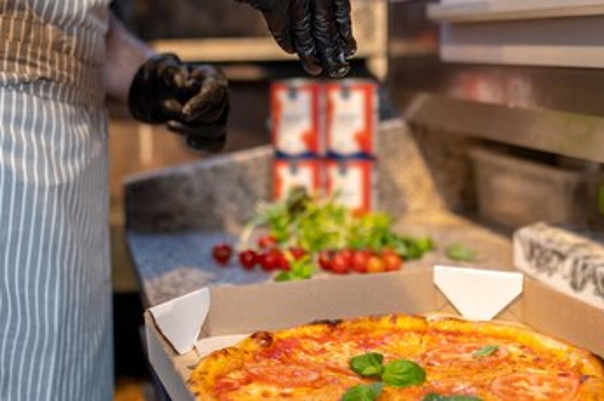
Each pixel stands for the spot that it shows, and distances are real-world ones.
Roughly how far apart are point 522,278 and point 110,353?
69 centimetres

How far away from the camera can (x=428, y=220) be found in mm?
2467

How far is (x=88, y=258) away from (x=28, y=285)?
16cm

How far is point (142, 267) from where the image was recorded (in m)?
1.95

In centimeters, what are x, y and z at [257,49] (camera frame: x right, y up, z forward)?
(-15, 52, 354)

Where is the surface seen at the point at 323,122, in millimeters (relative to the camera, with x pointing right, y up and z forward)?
(50, 179, 2368)

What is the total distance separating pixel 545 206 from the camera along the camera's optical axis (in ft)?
6.92

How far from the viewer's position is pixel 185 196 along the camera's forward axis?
7.80ft

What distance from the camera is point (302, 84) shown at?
2347mm

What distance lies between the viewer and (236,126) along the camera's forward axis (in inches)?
141

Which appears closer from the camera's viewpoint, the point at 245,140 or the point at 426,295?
the point at 426,295

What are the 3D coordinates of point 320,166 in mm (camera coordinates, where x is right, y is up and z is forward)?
(42, 79, 2379)

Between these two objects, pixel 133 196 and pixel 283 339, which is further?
pixel 133 196

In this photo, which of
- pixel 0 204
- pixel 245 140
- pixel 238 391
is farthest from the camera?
pixel 245 140

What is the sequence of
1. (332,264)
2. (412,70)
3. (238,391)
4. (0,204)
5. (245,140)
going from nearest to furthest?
(238,391)
(0,204)
(332,264)
(412,70)
(245,140)

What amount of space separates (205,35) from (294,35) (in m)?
2.47

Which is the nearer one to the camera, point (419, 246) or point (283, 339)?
point (283, 339)

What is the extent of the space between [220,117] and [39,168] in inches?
20.9

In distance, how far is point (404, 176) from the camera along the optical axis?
2.53 m

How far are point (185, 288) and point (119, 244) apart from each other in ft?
4.76

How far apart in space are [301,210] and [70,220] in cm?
79

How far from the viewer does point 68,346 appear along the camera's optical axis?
1.46 meters

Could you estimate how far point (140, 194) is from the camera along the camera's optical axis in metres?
2.35
